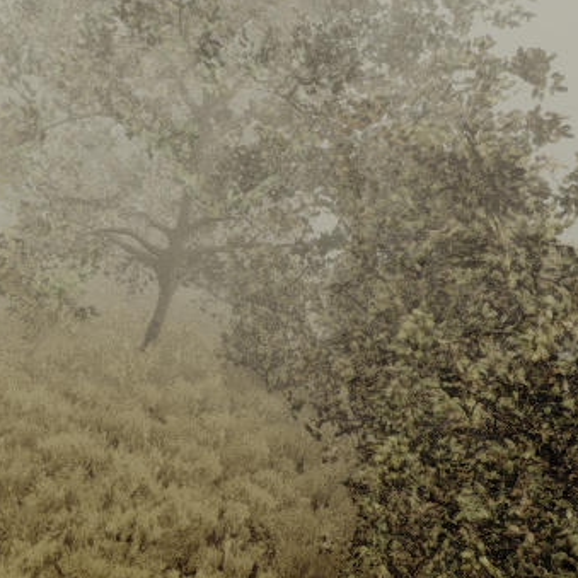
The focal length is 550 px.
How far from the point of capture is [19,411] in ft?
23.8

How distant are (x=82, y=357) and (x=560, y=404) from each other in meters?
7.89

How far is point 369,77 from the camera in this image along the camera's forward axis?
744 cm

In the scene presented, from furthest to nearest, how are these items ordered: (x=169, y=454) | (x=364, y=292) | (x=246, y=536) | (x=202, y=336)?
(x=202, y=336), (x=364, y=292), (x=169, y=454), (x=246, y=536)

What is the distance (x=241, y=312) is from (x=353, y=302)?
144 inches

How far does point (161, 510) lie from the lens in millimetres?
5653

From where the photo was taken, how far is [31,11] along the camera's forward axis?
788cm

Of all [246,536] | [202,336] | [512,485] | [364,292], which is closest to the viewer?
[512,485]

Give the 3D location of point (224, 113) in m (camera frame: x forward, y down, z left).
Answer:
(11.08, -3.64, 1.40)

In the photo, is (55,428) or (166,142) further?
(166,142)

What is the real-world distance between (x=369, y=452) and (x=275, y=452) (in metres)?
2.37

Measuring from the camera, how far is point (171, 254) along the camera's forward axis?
1113 cm

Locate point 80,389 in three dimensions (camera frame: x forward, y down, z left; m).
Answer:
(8.54, 1.65, 3.44)

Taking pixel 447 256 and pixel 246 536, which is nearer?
pixel 246 536

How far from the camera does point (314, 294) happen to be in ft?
35.7

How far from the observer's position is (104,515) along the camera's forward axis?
544cm

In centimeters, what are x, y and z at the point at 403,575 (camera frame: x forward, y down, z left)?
(556, 269, -100)

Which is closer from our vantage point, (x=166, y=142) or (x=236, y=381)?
(x=166, y=142)

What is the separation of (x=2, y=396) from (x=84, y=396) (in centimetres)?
130

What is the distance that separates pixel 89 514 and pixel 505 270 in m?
4.76

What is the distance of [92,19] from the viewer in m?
7.15

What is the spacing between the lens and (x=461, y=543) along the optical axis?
473 cm

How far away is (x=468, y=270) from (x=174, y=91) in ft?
16.1
